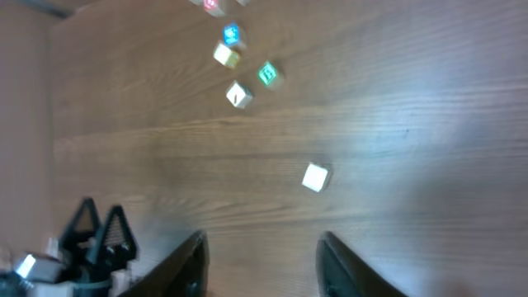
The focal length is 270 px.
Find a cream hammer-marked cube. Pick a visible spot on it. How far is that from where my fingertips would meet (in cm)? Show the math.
Where the fingertips would meet: pixel (261, 245), depth ≈ 9.5 cm
Cream hammer-marked cube: pixel (318, 174), depth ≈ 39.6 cm
Ahead = object depth - fingertip depth = 39.6 - 9.5 = 30.1 cm
Right of the fingertips ≈ 8.4 cm
Down from the fingertips ≈ 0.5 cm
Total distance = √(ahead² + right² + down²) = √(30.1² + 8.4² + 0.5²) = 31.3 cm
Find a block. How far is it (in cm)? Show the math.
Position in the image: (239, 95)
Edge pixels: (229, 87), (247, 103)
Apparent size = √((247 - 229)² + (103 - 87)²) = 24 px
True size ≈ 4.3 cm
Distance from the camera = focal length · true size / apparent size = 270 · 4.3 / 24 = 48.4 cm
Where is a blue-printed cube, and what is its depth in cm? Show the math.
Position in the image: (233, 32)
Edge pixels: (235, 23), (235, 46)
Apparent size = 46 - 23 = 23 px
True size ≈ 4.1 cm
Distance from the camera = focal length · true size / apparent size = 270 · 4.1 / 23 = 48.1 cm
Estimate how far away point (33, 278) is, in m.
0.351
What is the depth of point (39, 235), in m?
0.866
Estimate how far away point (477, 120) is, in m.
0.329
